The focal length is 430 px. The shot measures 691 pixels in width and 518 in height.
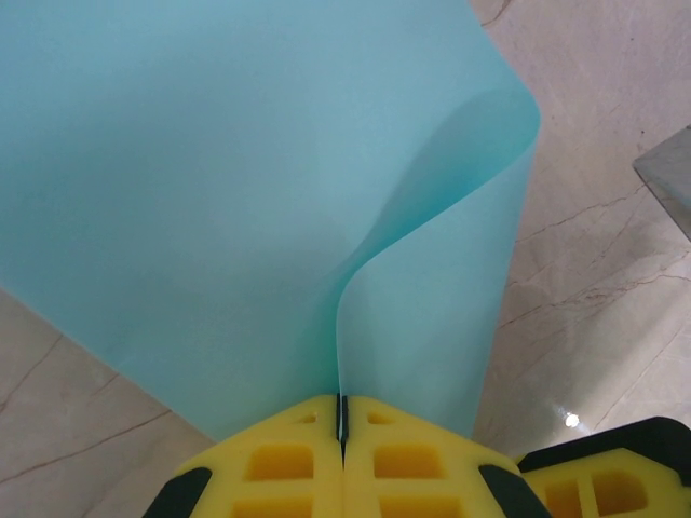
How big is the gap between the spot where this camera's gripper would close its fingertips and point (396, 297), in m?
0.03

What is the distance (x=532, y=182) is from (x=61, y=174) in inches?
4.13

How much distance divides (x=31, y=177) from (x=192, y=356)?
0.04 metres

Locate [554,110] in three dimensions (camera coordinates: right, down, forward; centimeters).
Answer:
(5.6, -3.9, 11.0)

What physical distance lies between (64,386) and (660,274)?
0.603ft

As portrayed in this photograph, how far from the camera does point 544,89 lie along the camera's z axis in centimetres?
10.7

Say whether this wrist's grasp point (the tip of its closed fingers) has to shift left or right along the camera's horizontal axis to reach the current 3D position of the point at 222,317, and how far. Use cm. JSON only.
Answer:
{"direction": "left", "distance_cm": 2.2}

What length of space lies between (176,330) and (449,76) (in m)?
0.08

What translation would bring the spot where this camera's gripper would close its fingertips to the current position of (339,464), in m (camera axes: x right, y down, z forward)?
(-0.001, -0.004, -0.029)

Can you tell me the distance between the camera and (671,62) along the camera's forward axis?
0.13 metres

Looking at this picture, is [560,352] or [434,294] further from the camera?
[560,352]

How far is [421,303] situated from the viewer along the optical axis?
0.10 metres

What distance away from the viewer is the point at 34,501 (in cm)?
7.0

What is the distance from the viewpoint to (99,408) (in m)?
0.07

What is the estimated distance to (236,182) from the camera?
0.07m

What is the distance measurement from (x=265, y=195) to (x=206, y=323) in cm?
2.5

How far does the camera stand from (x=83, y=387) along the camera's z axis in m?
0.07

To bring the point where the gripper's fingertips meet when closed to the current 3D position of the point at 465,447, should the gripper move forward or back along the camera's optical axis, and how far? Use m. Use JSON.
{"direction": "back", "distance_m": 0.025}

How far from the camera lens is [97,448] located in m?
0.07

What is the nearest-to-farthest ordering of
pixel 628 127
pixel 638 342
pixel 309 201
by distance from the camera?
pixel 309 201, pixel 628 127, pixel 638 342

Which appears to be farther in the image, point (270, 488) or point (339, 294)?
point (339, 294)

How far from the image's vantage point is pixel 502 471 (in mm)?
61

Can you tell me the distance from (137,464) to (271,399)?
2.6 cm

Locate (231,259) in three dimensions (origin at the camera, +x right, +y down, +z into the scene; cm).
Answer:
(-1.9, 0.0, 7.6)

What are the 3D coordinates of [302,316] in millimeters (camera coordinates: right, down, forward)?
(-7, 11, 85)

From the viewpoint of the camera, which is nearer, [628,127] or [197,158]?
[197,158]

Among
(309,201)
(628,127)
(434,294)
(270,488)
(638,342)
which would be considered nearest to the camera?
(270,488)
